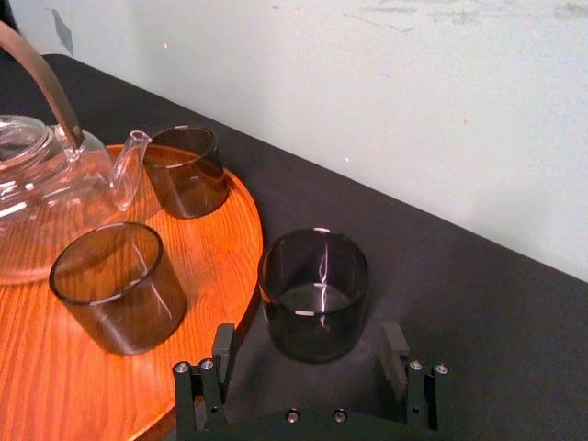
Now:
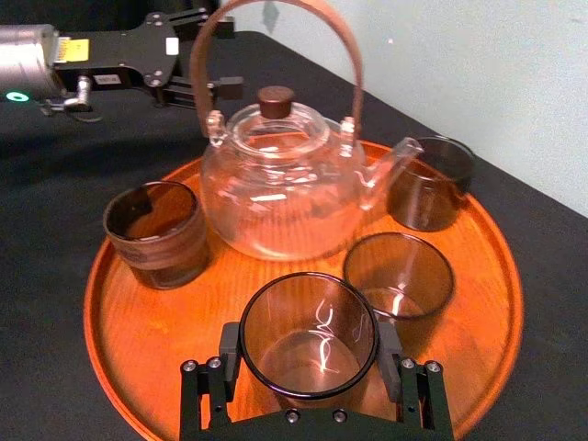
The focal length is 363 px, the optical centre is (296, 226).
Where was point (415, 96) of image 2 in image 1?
[201, 94]
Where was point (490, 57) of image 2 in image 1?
[237, 49]
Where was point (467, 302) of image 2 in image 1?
[223, 272]
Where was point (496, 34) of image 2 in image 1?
[234, 28]
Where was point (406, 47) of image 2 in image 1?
[179, 50]
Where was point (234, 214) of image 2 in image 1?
out of view
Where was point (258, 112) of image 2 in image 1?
out of view
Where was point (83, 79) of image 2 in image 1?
out of view
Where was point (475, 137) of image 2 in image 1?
[253, 123]
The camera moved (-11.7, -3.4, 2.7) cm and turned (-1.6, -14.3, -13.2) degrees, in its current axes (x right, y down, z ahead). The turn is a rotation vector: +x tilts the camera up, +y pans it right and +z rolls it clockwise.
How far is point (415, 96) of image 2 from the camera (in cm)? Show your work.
In image 1: (201, 94)
Lens distortion: small
Corrected for the turn = (201, 94) rotated by (1.6, 14.3, 13.2) degrees = (325, 78)
Shift in x = 325 - 415 = -90 px
Pixels from centre = 325 - 296 = 29 px
Depth = (focal length * move right - pixels from centre * move ahead) / shift = (363 * (-11.7) - 29 * 2.7) / (-90) = (-4247.1 - 78.3) / (-90) = -4325.4 / (-90) = 48.1 cm
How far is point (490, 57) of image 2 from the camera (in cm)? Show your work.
In image 1: (237, 49)
Lens distortion: small
Corrected for the turn = (237, 49) rotated by (1.6, 14.3, 13.2) degrees = (371, 37)
Shift in x = 371 - 490 = -119 px
Pixels from centre = 371 - 296 = 75 px
Depth = (focal length * move right - pixels from centre * move ahead) / shift = (363 * (-11.7) - 75 * 2.7) / (-119) = (-4247.1 - 202.5) / (-119) = -4449.6 / (-119) = 37.4 cm
